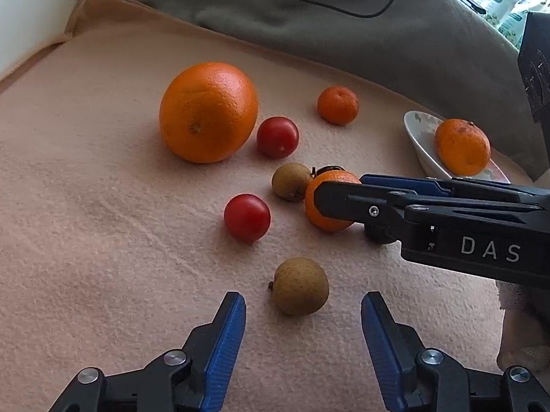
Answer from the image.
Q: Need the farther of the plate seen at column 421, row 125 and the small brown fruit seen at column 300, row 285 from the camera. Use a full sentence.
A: Comparing the small brown fruit seen at column 300, row 285 and the plate seen at column 421, row 125, the more distant object is the plate.
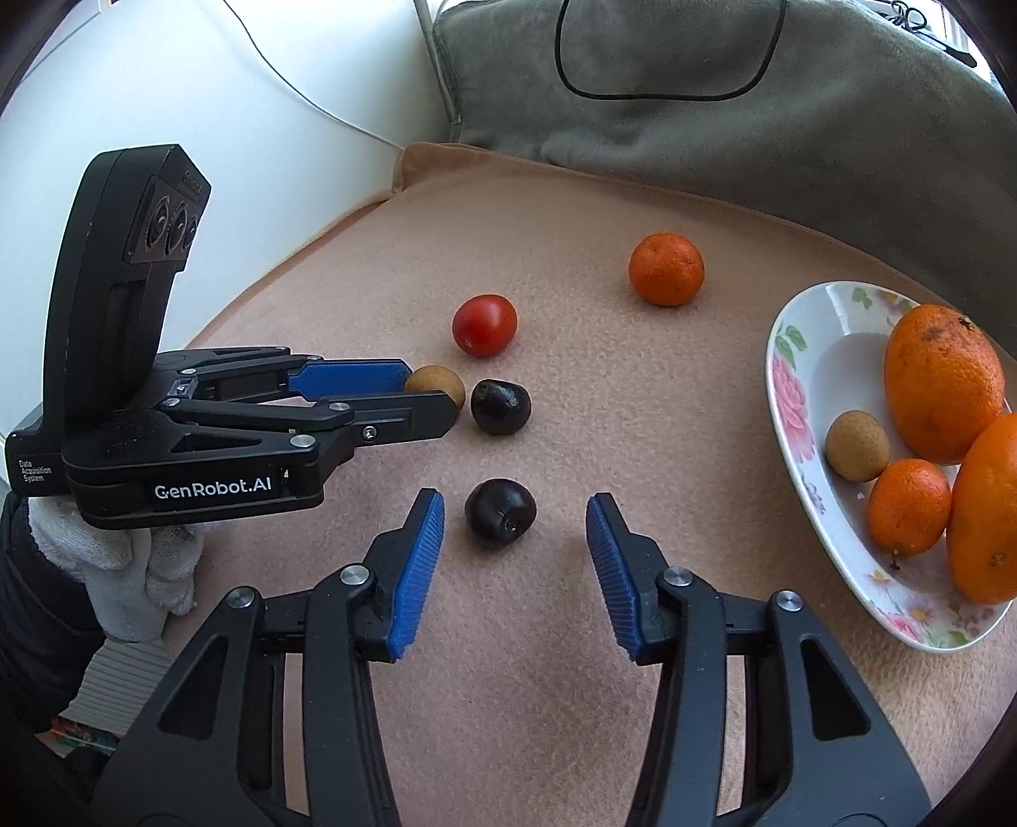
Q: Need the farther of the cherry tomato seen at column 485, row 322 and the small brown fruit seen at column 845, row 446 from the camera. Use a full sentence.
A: Comparing the small brown fruit seen at column 845, row 446 and the cherry tomato seen at column 485, row 322, the more distant object is the cherry tomato.
